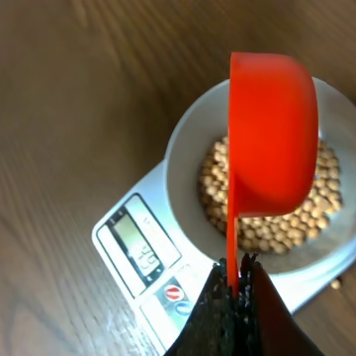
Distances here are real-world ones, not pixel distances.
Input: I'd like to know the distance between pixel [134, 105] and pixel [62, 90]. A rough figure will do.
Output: About 9 cm.
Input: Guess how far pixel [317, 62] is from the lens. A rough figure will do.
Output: About 26 cm.
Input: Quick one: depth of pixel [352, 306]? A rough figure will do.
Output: About 21 cm.
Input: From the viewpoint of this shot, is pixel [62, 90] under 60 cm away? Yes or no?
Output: Yes.
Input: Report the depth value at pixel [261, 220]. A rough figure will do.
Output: About 20 cm.
